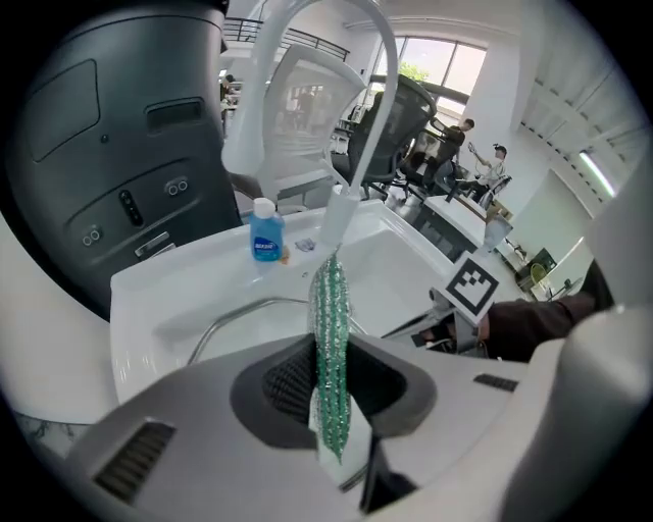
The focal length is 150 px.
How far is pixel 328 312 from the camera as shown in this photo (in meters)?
0.100

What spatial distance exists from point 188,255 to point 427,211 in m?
1.056

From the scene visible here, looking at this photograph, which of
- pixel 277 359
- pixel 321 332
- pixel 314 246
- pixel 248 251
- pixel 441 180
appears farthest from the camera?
pixel 441 180

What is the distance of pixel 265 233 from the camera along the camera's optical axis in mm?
216

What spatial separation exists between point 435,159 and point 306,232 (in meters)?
1.972

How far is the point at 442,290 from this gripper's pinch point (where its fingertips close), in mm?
145

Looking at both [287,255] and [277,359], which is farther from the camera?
[287,255]

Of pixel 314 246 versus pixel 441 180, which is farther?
pixel 441 180

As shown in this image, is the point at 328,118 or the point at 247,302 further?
the point at 328,118

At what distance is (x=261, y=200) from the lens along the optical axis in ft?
0.611

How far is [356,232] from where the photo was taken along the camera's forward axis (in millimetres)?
381

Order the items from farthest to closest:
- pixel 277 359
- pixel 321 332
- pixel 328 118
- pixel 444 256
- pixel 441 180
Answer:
1. pixel 441 180
2. pixel 328 118
3. pixel 444 256
4. pixel 321 332
5. pixel 277 359

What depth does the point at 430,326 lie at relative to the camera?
0.169m

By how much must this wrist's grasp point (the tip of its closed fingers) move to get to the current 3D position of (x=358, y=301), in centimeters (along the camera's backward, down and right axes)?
(-32.9, 6.1, 8.6)

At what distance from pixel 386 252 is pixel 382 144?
2.404ft

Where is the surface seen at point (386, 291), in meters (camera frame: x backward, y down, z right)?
(-0.457, 0.090, 0.185)

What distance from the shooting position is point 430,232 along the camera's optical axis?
0.832m

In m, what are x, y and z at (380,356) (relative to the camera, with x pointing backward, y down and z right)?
(-0.072, 0.050, 0.028)

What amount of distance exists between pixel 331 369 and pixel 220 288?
215 mm

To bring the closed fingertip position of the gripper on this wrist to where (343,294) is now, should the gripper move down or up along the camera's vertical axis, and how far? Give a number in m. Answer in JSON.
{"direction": "up", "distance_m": 0.031}

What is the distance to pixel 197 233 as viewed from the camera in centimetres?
36.1

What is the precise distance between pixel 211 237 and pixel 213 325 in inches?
6.10

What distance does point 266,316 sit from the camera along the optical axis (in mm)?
266

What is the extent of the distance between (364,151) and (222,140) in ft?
1.283

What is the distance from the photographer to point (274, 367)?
6.1 cm

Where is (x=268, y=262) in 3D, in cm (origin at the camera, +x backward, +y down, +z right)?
(-26.8, 0.0, -10.4)

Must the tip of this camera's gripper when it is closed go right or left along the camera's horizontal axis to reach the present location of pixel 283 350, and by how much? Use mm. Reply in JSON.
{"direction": "left", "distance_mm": 32}
